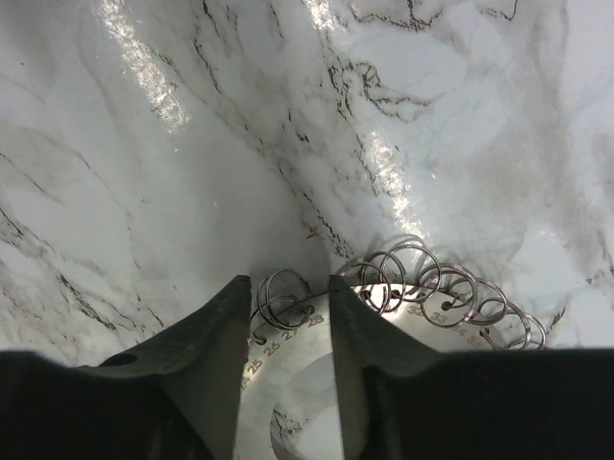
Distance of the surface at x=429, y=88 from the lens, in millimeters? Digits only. 133
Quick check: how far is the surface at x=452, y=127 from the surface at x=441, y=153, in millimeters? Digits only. 9
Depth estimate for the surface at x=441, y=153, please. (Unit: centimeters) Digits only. 14.1
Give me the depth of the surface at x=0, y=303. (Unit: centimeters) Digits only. 15.7
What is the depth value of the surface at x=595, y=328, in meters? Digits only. 0.172
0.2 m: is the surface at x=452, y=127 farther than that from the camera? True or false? False.
